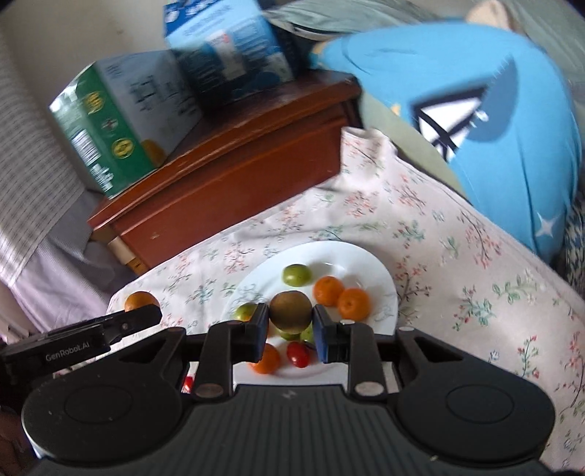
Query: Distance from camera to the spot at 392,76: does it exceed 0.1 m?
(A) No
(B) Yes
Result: B
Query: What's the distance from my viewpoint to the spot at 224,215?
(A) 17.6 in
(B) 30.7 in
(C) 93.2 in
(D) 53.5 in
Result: A
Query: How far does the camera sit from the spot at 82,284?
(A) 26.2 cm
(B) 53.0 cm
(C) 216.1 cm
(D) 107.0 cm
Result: B
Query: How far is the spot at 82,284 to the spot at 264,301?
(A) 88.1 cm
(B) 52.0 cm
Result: B
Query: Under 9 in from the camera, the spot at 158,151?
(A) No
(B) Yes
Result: A
